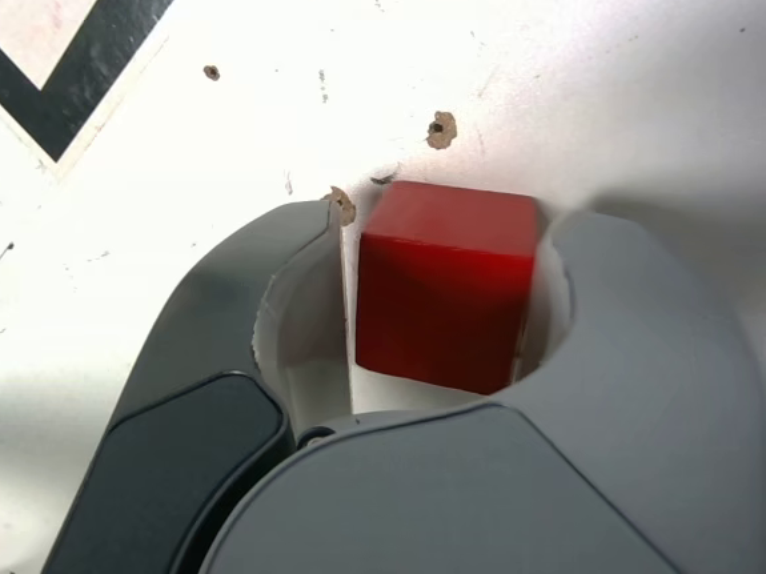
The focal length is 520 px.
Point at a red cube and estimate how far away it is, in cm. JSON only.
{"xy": [446, 283], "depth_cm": 11.6}
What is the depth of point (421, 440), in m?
0.059
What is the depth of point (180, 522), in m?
0.058
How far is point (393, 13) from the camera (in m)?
0.134
